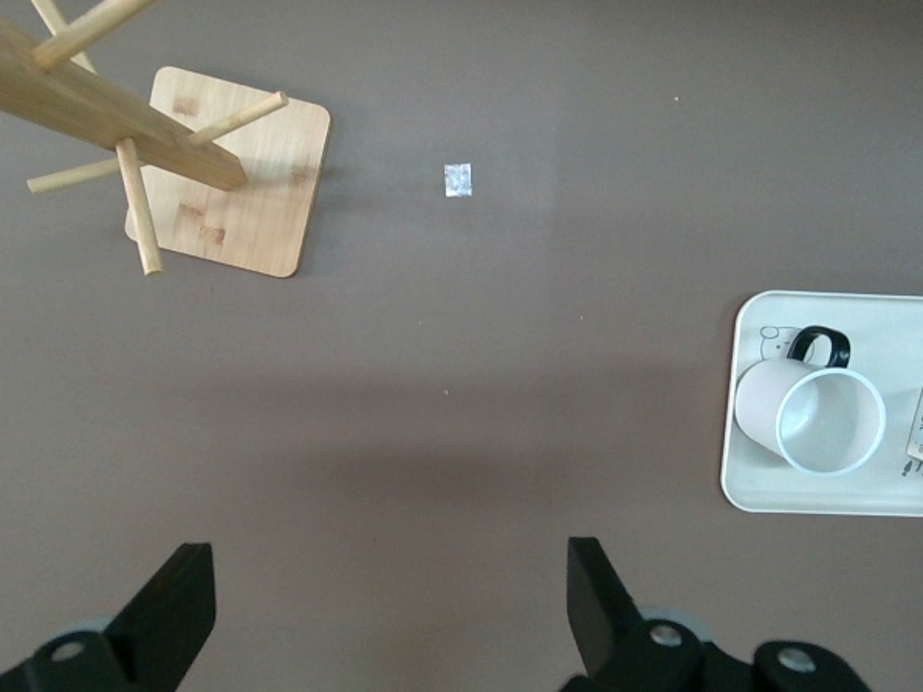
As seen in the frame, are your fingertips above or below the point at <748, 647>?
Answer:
The fingertips appear above the point at <748, 647> in the frame.
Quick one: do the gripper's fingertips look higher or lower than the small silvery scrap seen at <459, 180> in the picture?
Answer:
In the picture, the gripper's fingertips appear lower than the small silvery scrap seen at <459, 180>.
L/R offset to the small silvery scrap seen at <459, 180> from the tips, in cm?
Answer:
For the small silvery scrap seen at <459, 180>: 3.4 cm to the right.
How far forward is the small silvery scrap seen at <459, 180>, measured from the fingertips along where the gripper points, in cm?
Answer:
40.9 cm forward.
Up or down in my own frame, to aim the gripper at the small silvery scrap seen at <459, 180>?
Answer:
To aim directly at the small silvery scrap seen at <459, 180>, the end effector must shift, in its own frame, up.
